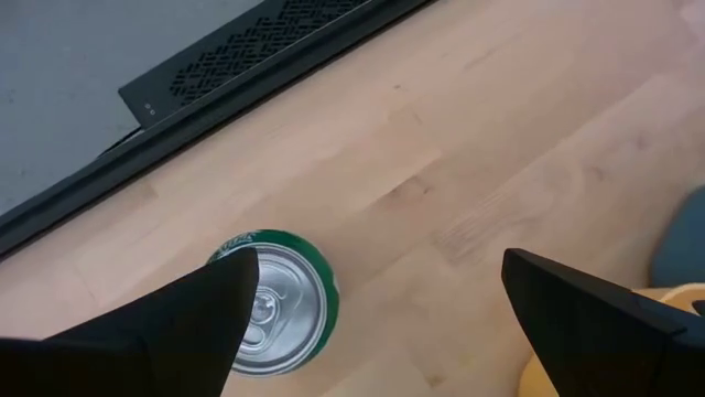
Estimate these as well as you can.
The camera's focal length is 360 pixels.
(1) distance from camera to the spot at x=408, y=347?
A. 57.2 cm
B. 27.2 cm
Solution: B
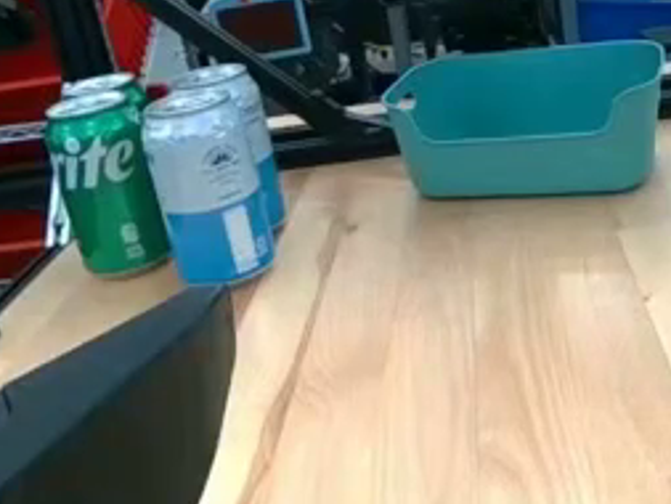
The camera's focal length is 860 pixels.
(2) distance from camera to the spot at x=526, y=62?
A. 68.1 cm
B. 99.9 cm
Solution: A
